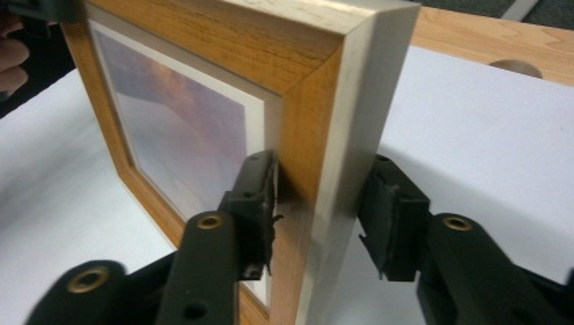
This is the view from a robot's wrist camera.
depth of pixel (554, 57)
Roughly 28.8 cm from the viewpoint.
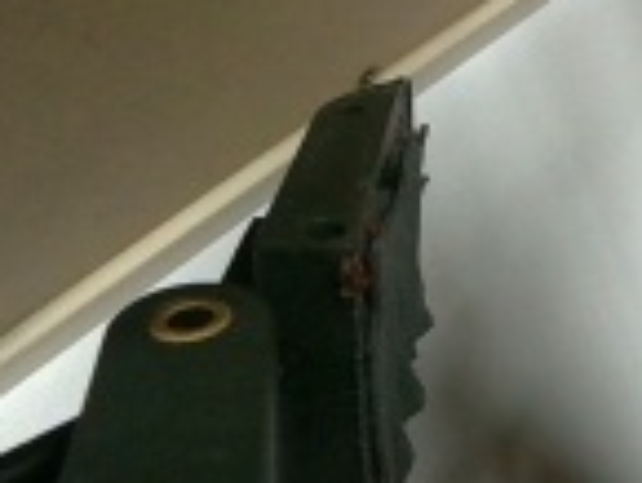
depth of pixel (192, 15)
Roughly 14.5 cm from the viewpoint.
